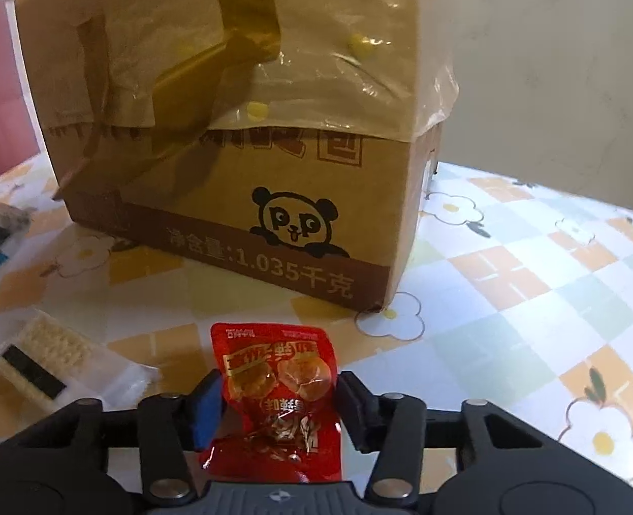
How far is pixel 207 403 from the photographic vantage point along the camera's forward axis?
100 millimetres

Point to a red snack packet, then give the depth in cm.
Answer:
[281, 398], 12.2 cm

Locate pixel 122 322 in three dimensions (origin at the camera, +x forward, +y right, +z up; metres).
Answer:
(0.204, -0.116, -0.038)

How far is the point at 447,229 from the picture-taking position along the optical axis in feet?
0.920

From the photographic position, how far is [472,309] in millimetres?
211

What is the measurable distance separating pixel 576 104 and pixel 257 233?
140.7 centimetres

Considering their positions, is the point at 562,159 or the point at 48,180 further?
the point at 562,159

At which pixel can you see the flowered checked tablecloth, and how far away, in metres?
(537, 281), 0.230 metres

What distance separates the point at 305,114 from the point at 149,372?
13.9 cm

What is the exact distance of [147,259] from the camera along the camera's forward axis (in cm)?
25.3

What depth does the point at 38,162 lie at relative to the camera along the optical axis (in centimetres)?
46.8

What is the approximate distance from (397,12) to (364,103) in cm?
4.0

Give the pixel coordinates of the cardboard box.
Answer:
(232,154)

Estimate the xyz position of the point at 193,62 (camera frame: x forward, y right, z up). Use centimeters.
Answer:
(12.6, -4.5, 7.5)

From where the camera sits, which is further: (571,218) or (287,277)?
(571,218)

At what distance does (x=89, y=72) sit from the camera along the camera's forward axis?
0.185m

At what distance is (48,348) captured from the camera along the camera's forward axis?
0.159 meters

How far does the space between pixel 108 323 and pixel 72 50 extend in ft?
0.589

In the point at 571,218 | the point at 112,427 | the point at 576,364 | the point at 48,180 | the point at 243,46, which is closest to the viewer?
the point at 112,427

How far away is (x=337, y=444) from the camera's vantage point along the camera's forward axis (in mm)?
117
